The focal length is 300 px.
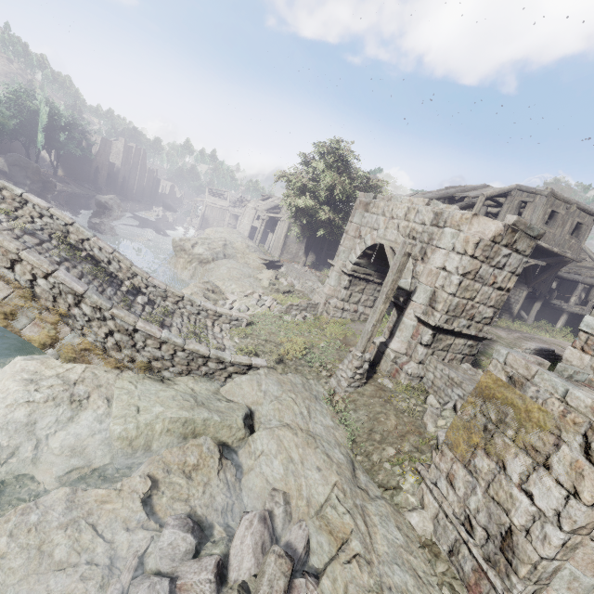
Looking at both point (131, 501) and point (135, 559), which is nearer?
point (135, 559)

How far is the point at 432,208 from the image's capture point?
10469 mm

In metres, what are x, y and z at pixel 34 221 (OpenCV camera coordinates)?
(-8.46, -2.44, 9.58)

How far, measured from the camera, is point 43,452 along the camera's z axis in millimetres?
6172

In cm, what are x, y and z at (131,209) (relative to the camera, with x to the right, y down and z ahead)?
(-3525, -1866, 6319)

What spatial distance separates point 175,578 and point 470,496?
4.93 metres

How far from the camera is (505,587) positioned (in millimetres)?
4316

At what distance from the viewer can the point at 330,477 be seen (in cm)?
635

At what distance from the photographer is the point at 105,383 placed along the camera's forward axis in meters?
7.55

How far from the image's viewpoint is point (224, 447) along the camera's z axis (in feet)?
23.0

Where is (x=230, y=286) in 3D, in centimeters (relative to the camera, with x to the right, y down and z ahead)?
(-397, -64, 1778)

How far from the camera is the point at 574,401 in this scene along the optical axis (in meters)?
4.15

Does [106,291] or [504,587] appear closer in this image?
[504,587]

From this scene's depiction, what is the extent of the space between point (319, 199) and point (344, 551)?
92.1 ft

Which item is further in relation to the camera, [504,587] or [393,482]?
[393,482]

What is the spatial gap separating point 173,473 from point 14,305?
17.9ft

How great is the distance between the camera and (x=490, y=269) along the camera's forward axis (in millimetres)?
9312

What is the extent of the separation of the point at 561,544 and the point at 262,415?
19.5ft

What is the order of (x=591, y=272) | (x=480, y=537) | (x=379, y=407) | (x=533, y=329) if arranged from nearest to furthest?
1. (x=480, y=537)
2. (x=379, y=407)
3. (x=533, y=329)
4. (x=591, y=272)

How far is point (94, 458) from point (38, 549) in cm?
206

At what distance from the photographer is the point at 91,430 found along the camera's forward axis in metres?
6.70

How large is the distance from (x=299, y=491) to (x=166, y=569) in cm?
258

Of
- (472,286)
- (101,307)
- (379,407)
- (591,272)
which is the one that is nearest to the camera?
(101,307)
